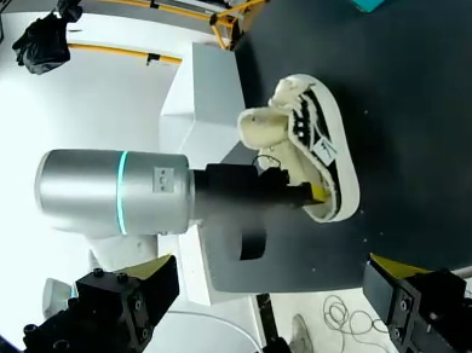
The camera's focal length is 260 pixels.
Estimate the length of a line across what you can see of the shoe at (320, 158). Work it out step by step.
Physical size ≈ 20.0 cm
Opposite edges: (271, 101), (358, 203)
Apparent size = √((358 - 271)² + (203 - 101)²) = 134 px
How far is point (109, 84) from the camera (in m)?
1.677
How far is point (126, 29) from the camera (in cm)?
177.6
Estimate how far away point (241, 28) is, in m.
2.256
